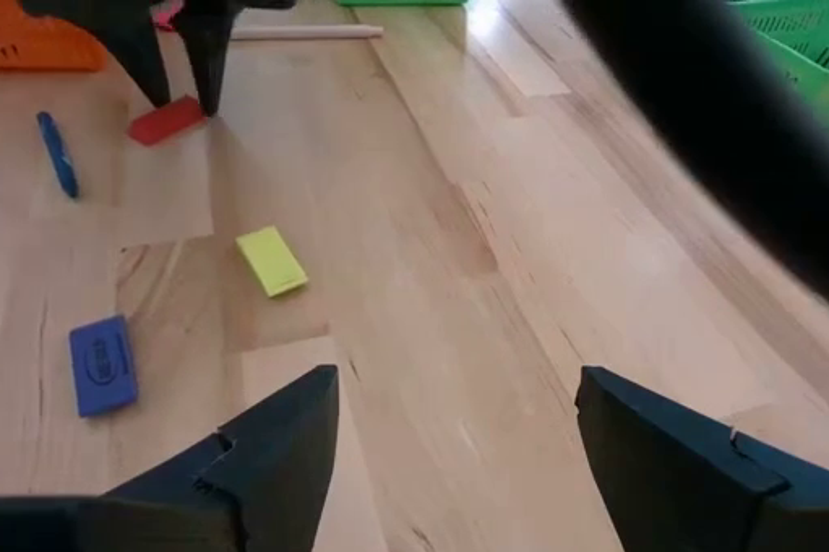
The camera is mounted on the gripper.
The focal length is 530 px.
Input: Please state the horizontal and vertical adjustment that aligns the gripper's axis with the dark slim pen. Answer in a sentence.
Output: The offset is 226 mm to the left and 33 mm up.
Input: can u tell if the blue eraser is left or right of gripper
Tell me briefly.
Output: Left, I think.
Input: Ignoring left-right and up-down, how far ahead of the fingers along the approach axis is the dark slim pen? Tell me briefly.
Output: 227 mm or so.
Input: What's the remaining forward stroke to the blue eraser? Tell me briefly.
Output: 101 mm ahead.
